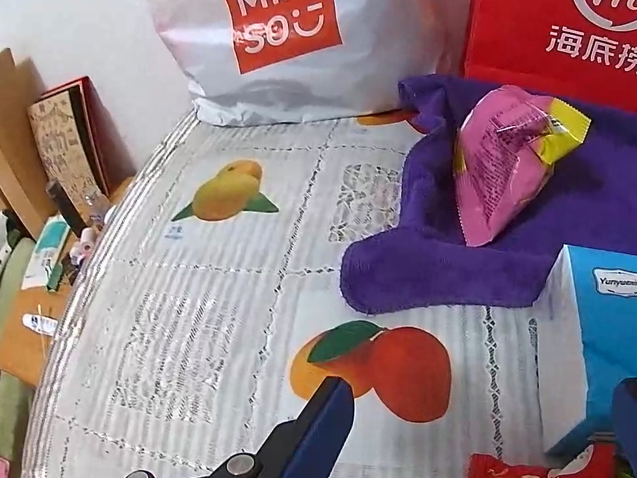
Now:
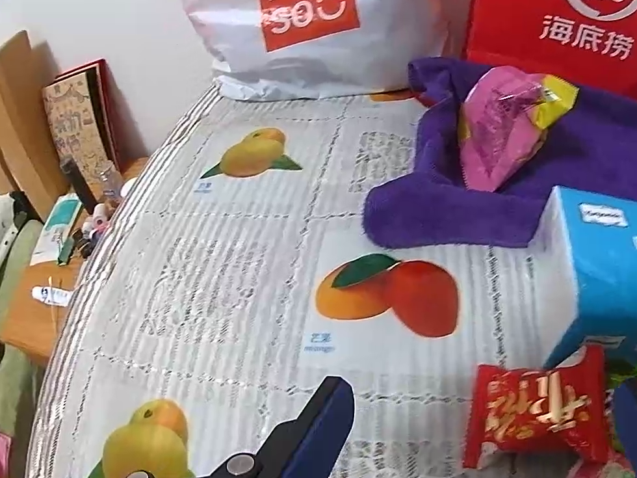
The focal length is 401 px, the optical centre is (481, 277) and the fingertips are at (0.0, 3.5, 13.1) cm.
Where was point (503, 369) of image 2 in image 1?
[499, 462]
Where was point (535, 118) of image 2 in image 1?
[541, 151]
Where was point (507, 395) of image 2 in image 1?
out of view
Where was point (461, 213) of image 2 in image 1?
[455, 271]
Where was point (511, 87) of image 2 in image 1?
[512, 116]
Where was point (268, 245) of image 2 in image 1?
[240, 306]
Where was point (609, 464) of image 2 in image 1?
out of view
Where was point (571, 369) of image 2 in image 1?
[575, 475]
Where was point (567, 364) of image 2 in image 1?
[571, 470]
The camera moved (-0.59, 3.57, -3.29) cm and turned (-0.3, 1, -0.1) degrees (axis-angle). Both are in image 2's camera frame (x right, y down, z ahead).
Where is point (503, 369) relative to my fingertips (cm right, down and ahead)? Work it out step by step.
Same point in image 1: (499, 462)
Lens distortion: too large to triangulate
Depth ≈ 20.1 cm
Right of the camera = (x - centre x) × depth / focal length = (503 - 481) × 20.1 / 401 = 1.1 cm
Down from the camera = (y - centre y) × depth / focal length = (369 - 277) × 20.1 / 401 = 4.6 cm
Offset = (right, down, depth) - fingertips = (1.1, 4.6, 20.1) - (0.0, 3.5, 13.1) = (1.1, 1.1, 7.0) cm
Between the fingers? no
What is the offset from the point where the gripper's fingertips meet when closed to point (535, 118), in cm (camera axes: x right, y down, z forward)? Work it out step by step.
Same point in image 1: (541, 151)
Lens distortion: too large to triangulate
Depth ≈ 27.2 cm
Right of the camera ≈ 3.9 cm
Down from the camera ≈ -11.5 cm
Offset = (right, down, depth) - fingertips = (3.9, -11.5, 27.2) - (0.0, 3.5, 13.1) = (3.9, -15.0, 14.1) cm
Between the fingers? no
